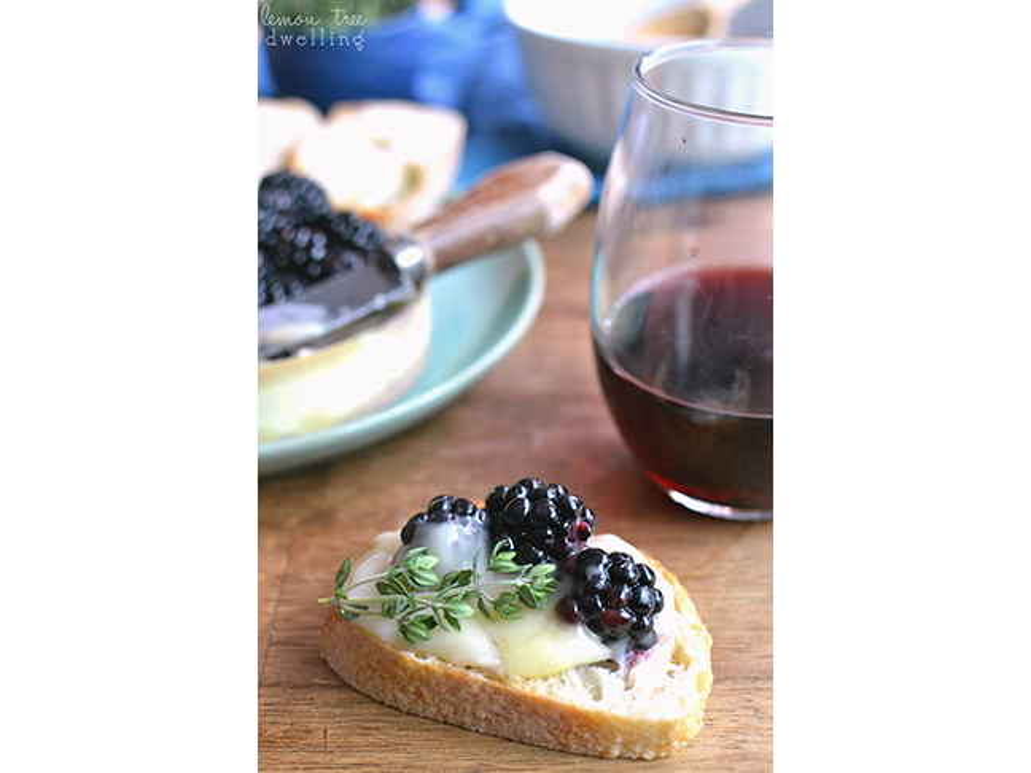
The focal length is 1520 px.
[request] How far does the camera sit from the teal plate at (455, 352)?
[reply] 0.451 m
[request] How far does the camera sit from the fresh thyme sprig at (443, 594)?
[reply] 0.311 m
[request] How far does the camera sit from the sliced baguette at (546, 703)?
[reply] 0.310 m
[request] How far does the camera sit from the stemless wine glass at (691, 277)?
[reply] 0.353 m
